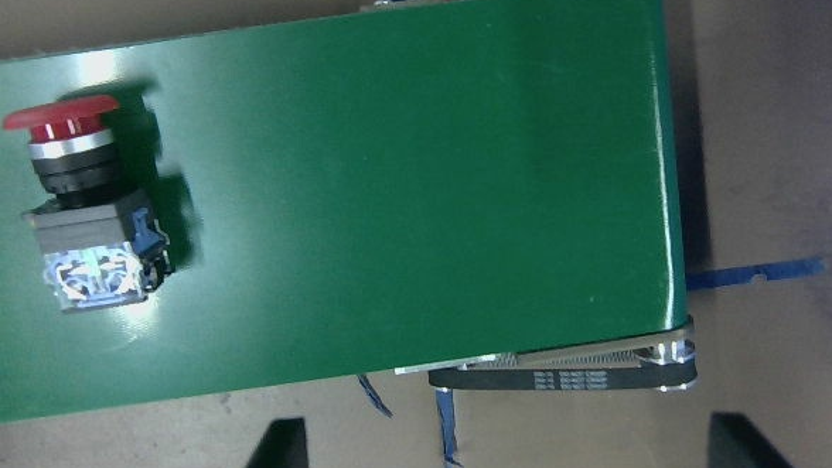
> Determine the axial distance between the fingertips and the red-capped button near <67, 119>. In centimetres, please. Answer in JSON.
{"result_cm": 9.3}
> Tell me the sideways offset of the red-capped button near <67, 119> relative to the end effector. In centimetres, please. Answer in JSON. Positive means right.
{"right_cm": -15.7}
